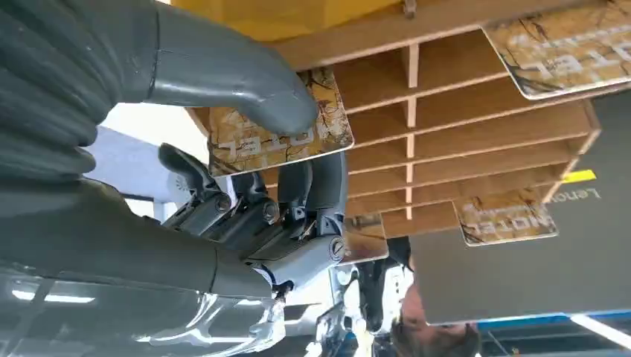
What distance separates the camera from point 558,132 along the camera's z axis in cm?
20.5

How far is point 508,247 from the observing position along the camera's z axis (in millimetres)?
366

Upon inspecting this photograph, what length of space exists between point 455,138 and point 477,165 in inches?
1.25

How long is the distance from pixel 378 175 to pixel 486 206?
8.6 centimetres

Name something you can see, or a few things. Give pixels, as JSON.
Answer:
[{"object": "patterned card", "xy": [280, 150]}]

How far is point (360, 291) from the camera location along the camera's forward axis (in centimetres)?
216.3

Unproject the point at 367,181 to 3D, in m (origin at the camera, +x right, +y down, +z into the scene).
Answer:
(0.040, 0.000, 0.250)

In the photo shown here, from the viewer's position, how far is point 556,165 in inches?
9.34

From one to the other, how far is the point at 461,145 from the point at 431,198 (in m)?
0.06

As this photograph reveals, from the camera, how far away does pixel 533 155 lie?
22.7 centimetres

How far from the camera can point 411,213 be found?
0.903ft

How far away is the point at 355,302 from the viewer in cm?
214.0

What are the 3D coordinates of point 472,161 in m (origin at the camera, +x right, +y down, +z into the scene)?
(0.115, -0.015, 0.235)

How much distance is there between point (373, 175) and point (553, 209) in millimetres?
266

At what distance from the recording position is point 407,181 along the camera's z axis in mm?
239
